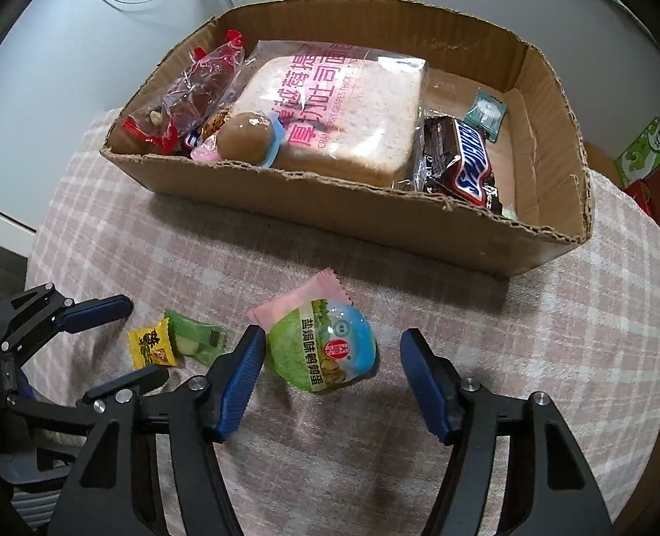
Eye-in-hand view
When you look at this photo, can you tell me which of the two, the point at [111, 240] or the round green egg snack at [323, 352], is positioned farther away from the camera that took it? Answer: The point at [111, 240].
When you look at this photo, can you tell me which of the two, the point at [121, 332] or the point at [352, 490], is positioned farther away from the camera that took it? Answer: The point at [121, 332].
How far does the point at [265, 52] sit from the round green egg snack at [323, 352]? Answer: Approximately 6.7 inches.
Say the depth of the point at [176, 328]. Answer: Approximately 5.2 inches.
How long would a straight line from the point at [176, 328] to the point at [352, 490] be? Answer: Approximately 5.2 inches.
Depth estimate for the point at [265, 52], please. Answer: Approximately 4.7 inches.
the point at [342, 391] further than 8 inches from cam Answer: No.
